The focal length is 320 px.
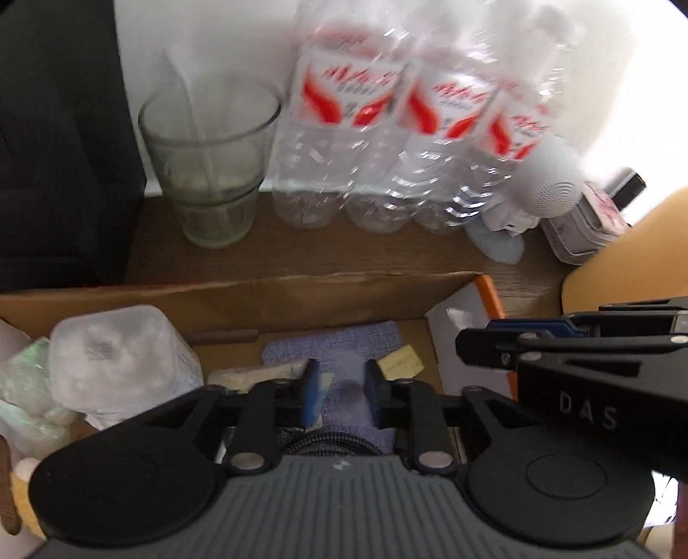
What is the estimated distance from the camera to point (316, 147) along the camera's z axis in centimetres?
18.2

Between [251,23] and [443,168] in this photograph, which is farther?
[443,168]

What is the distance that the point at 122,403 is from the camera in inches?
4.14

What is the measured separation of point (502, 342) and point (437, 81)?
140 millimetres

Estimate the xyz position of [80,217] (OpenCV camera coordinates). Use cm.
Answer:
(-13.8, -3.7, 12.4)

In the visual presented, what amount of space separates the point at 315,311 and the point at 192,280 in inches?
3.86

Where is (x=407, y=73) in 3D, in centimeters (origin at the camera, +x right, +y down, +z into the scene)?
(3.6, -11.9, 14.7)

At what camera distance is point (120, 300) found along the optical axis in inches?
5.13

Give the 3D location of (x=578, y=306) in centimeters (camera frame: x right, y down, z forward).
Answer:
(24.4, 1.9, 26.9)

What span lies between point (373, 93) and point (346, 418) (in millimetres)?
186

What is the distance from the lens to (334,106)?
0.15 meters

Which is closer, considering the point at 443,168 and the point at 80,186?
the point at 80,186

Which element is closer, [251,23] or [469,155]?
[251,23]

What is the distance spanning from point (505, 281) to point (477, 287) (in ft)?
0.41

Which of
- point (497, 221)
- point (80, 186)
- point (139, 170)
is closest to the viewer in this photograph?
point (80, 186)

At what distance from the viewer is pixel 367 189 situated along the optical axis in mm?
229

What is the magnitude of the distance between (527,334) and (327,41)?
0.17m

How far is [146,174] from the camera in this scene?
0.748 ft

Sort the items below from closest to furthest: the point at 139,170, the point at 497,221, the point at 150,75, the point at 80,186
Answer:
the point at 80,186 → the point at 150,75 → the point at 139,170 → the point at 497,221

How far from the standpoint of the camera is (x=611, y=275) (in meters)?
0.23

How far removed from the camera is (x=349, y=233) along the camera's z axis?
0.870 feet

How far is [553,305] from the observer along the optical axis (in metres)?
0.29

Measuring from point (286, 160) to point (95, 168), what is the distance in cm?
12.2
